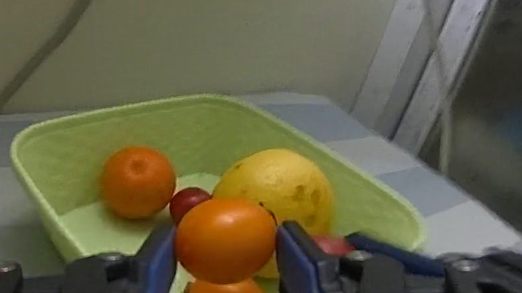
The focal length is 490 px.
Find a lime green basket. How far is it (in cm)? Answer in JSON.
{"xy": [202, 132], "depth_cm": 33.4}
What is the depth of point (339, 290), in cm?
10.8
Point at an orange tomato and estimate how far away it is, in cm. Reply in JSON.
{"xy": [224, 238], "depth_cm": 14.8}
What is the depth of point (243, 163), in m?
0.25
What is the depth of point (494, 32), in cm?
52.0
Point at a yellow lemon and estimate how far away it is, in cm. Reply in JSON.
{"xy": [286, 182], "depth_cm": 23.4}
